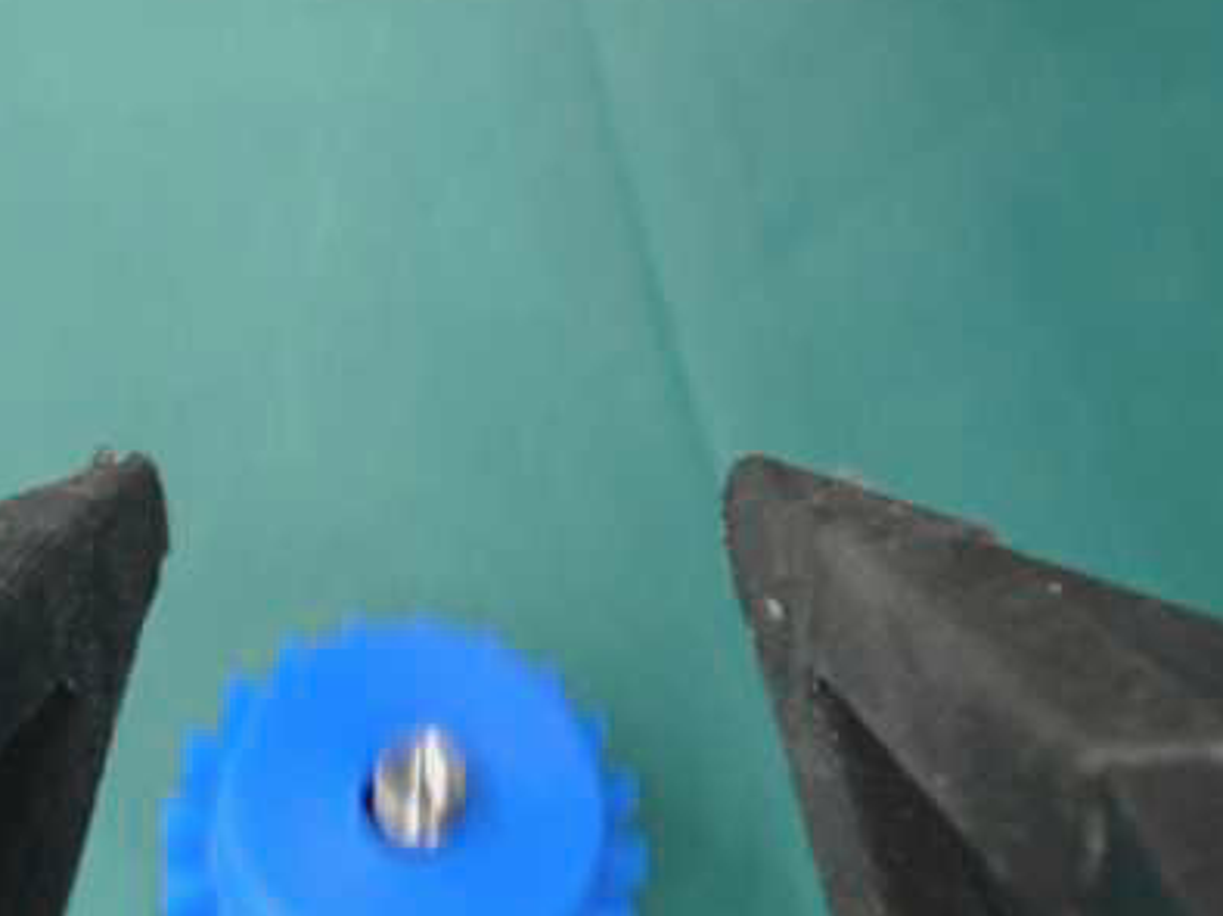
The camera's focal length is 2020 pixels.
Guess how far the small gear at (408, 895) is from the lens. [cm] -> About 24.6 centimetres
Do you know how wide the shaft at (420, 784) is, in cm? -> About 1.2 centimetres
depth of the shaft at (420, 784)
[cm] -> About 25.1 centimetres
